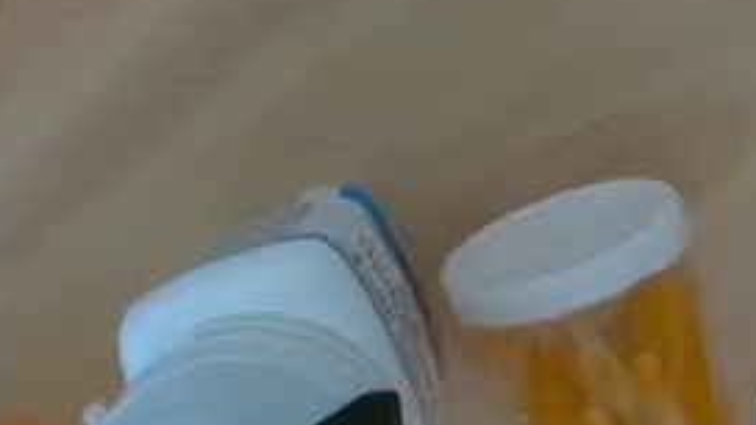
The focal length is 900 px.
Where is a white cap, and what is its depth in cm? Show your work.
Position in the image: (565, 254)
Endpoints: (449, 295), (684, 209)
Span in the image = √((684 - 449)² + (295 - 209)²) = 250 px
Real span ≈ 4.4 cm
Distance = focal length · real span / span in the image = 900 · 4.4 / 250 = 15.8 cm
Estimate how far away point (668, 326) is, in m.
0.15
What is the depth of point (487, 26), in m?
0.17
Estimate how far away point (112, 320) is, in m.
0.19
